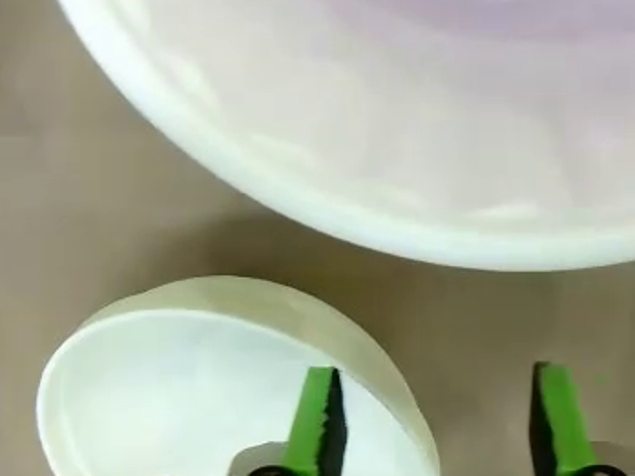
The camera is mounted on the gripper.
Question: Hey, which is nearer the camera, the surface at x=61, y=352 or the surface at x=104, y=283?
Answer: surface at x=61, y=352

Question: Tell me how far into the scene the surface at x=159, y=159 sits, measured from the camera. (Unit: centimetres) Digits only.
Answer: 18.1

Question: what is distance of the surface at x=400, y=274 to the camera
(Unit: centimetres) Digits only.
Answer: 18.1

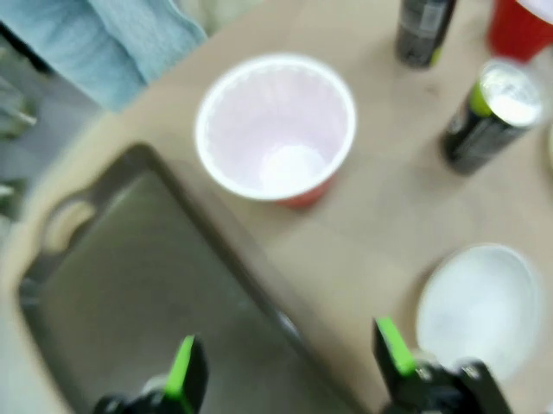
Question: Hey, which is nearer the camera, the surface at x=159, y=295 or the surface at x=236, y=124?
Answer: surface at x=236, y=124

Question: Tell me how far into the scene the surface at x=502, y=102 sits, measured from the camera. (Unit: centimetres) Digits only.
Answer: 15.2

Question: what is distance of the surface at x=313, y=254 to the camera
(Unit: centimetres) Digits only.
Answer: 26.9

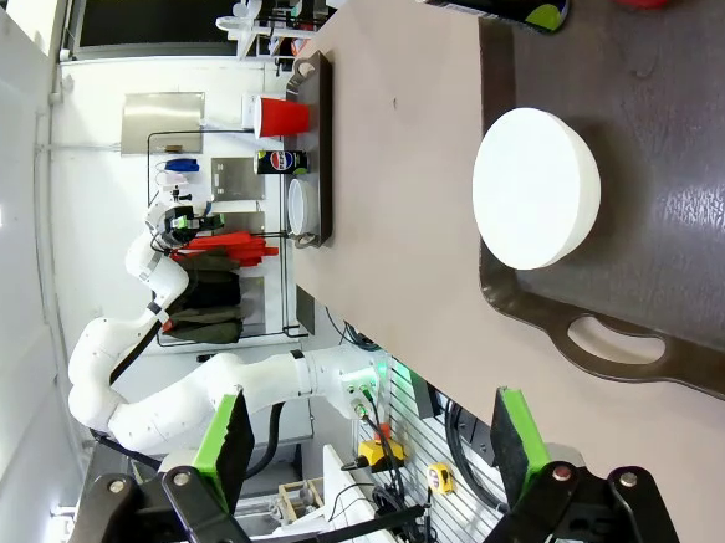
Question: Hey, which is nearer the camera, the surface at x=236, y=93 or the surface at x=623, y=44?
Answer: surface at x=623, y=44

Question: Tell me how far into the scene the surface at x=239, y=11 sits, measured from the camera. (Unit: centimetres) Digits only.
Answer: 249.1

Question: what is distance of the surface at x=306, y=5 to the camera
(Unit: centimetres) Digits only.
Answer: 251.4

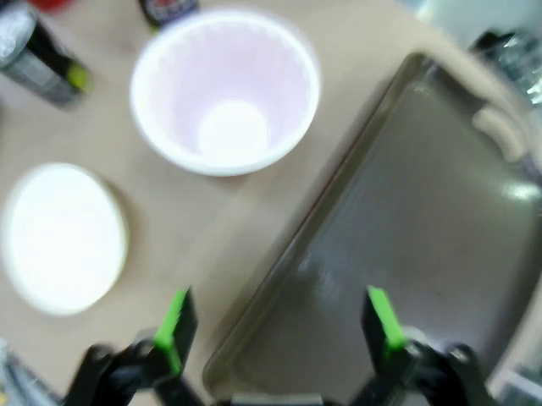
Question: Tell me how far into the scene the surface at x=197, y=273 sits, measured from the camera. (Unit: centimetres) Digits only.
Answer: 24.4

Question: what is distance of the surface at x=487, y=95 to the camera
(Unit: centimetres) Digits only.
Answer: 27.7

